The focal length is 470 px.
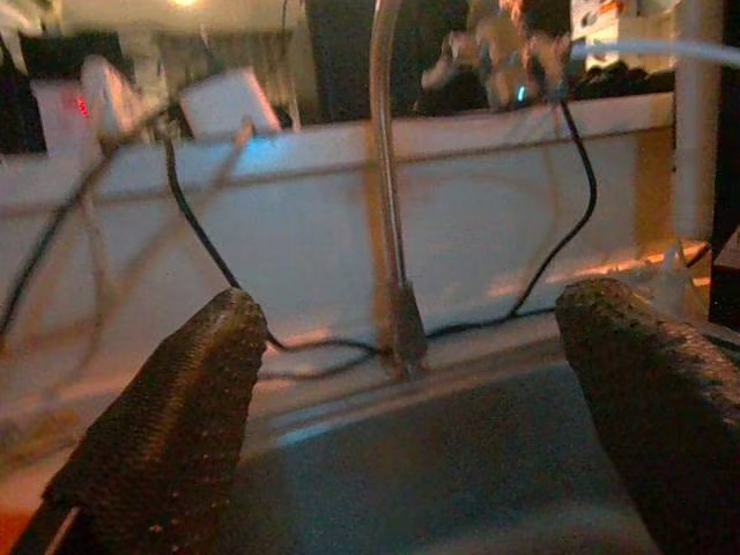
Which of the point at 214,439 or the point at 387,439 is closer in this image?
the point at 214,439

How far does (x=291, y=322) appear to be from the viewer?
0.439 meters

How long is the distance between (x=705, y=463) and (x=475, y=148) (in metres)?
0.421

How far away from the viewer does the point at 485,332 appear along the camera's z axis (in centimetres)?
49.7

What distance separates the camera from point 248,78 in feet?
1.185

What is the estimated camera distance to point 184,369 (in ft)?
0.232

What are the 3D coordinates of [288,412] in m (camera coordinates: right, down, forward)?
(-0.073, 0.116, 0.400)

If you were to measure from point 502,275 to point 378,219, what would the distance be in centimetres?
16.2

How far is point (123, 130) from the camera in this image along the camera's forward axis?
368 millimetres

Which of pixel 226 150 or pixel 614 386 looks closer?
pixel 614 386

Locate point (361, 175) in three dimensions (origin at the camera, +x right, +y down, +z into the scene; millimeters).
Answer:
(-11, -92, 426)

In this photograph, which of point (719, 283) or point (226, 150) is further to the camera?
point (719, 283)

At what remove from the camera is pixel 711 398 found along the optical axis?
6.1 cm

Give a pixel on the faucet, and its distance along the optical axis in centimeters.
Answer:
(386, 175), 39.2 centimeters

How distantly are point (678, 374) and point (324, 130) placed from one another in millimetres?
367

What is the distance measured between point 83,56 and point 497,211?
40.2 centimetres

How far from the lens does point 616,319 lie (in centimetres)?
8.1

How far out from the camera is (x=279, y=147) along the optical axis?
1.274 feet
